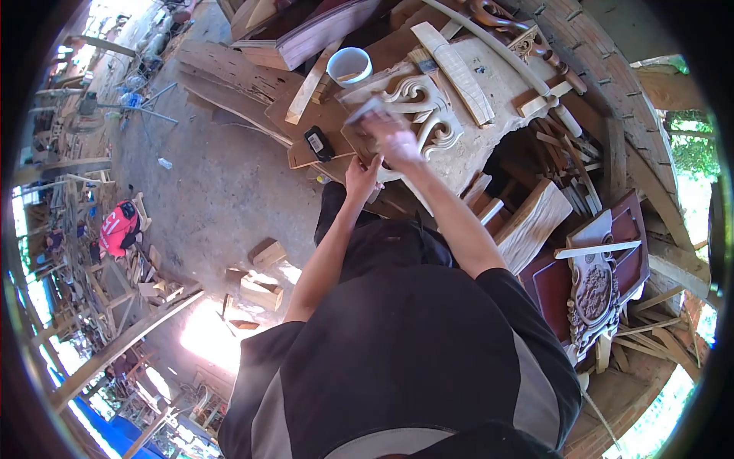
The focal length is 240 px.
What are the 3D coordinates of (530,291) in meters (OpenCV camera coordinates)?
(0.527, 0.185, 0.615)

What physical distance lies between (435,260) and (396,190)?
0.383m

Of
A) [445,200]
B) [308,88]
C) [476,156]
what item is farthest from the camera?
[476,156]

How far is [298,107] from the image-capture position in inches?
19.41

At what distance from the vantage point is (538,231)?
0.572m

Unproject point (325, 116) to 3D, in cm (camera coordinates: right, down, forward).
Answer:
(-12.8, -35.0, 62.3)

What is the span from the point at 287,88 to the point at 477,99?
1.921ft

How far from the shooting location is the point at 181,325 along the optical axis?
2.089m

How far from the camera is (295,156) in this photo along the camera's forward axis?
63.0cm

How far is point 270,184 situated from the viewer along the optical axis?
5.054 feet

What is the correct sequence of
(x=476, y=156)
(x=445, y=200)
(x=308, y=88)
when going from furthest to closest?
(x=476, y=156) → (x=308, y=88) → (x=445, y=200)

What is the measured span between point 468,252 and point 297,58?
66.8cm

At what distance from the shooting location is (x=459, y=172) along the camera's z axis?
608 millimetres

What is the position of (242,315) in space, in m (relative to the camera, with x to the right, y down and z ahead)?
(-1.158, 0.740, 1.851)

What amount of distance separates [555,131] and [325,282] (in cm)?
102.7

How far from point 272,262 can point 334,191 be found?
41.59 inches

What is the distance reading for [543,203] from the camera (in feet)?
1.783

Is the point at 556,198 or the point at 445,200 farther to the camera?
the point at 556,198

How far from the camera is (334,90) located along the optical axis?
598 mm

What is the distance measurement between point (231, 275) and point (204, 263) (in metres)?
0.325

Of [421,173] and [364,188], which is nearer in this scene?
[421,173]

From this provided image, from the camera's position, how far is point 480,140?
0.579 meters
